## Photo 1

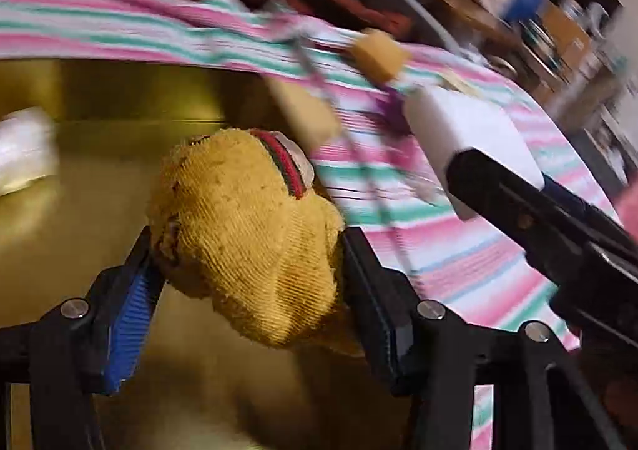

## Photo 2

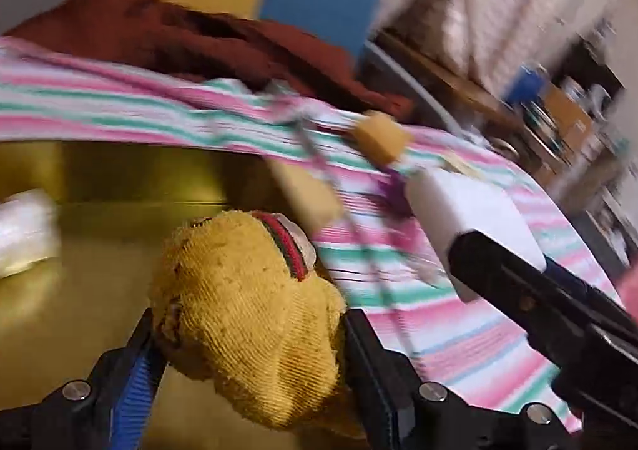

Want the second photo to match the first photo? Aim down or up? down
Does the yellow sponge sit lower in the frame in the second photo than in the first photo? yes
